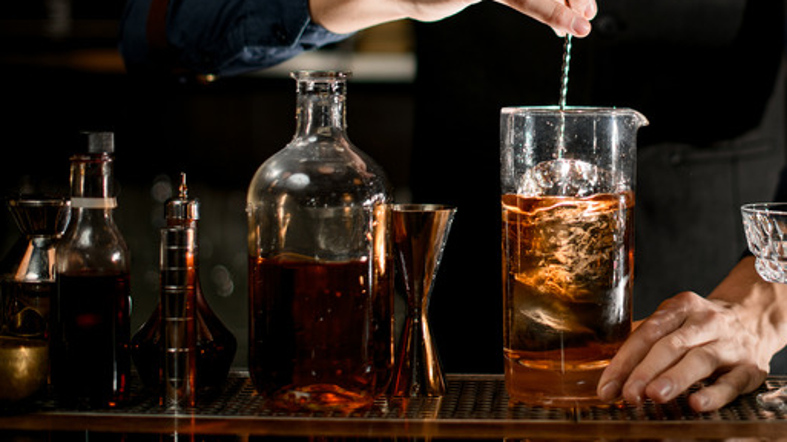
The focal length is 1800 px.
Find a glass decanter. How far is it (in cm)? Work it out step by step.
Location: (318, 261)
Edges: (318, 71), (321, 409)
Apparent span = sqrt((321 - 318)^2 + (409 - 71)^2) = 338 px
Physical span ≈ 20.6 cm
Distance = focal length * physical span / apparent span = 1800 * 20.6 / 338 = 109.7 cm
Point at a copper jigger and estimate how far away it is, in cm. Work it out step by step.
Location: (416, 289)
Edges: (416, 395), (419, 204)
Apparent span = sqrt((419 - 416)^2 + (395 - 204)^2) = 191 px
Physical span ≈ 11.9 cm
Distance = focal length * physical span / apparent span = 1800 * 11.9 / 191 = 112.1 cm
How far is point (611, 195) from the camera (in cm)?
110.8
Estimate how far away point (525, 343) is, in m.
1.10
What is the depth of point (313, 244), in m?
1.10
